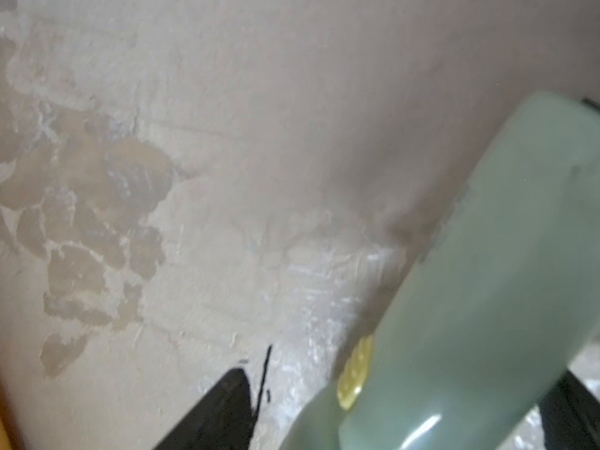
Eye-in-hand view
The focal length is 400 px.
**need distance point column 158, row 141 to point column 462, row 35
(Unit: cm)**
about 10.0 cm

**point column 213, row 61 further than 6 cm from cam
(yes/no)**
yes

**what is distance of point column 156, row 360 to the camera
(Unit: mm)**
about 175 mm

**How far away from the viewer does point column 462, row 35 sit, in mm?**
about 87 mm

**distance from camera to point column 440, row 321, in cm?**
about 8.1 cm

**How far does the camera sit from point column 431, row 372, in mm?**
about 83 mm

